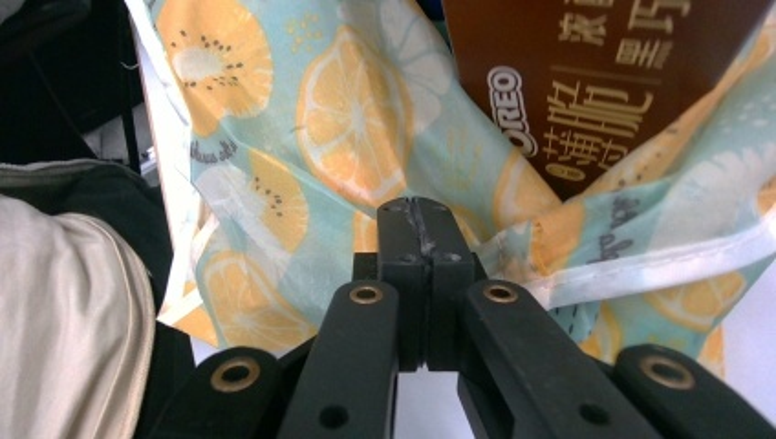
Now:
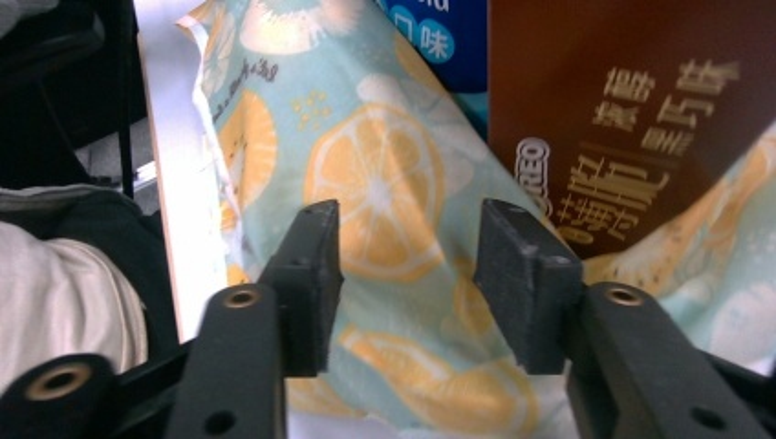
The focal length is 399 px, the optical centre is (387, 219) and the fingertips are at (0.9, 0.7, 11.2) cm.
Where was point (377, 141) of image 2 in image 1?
[356, 64]
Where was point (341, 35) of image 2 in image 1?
out of view
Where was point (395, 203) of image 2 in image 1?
[368, 127]
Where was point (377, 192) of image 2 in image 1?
[357, 116]
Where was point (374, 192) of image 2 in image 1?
[355, 116]
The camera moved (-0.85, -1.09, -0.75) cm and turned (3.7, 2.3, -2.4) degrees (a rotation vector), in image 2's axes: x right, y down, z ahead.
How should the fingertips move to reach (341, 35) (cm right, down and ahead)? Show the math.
In image 1: out of view, so can't triangulate
Depth by eye ≈ 13.8 cm
Right of the camera = (x - centre x) × depth / focal length = (341 - 387) × 13.8 / 399 = -1.6 cm
Down from the camera = (y - centre y) × depth / focal length = (35 - 219) × 13.8 / 399 = -6.4 cm
Offset = (right, down, depth) - fingertips = (-1.6, -6.4, 13.8) - (0.9, 0.7, 11.2) = (-2.5, -7.1, 2.6) cm
Is that point where the fingertips would close? no
